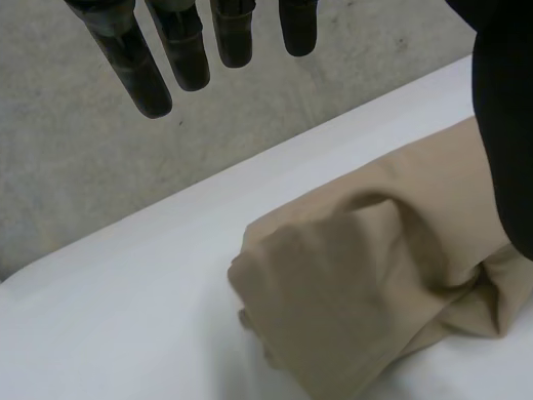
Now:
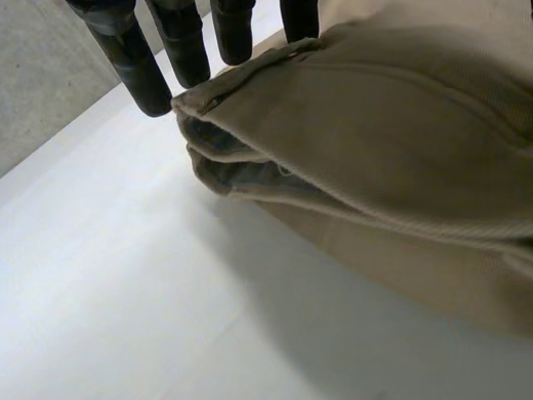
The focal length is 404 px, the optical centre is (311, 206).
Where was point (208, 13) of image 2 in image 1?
[397, 89]
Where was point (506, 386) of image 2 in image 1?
out of view
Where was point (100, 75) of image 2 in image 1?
[305, 116]
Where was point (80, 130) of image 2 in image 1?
[282, 154]
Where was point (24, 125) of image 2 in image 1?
[242, 140]
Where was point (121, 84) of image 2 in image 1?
[317, 127]
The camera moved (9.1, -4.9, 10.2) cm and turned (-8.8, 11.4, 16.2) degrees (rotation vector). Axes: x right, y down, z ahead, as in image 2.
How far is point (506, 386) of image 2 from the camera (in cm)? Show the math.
In image 1: out of view, so can't triangulate
Depth by eye ≈ 20.4 cm
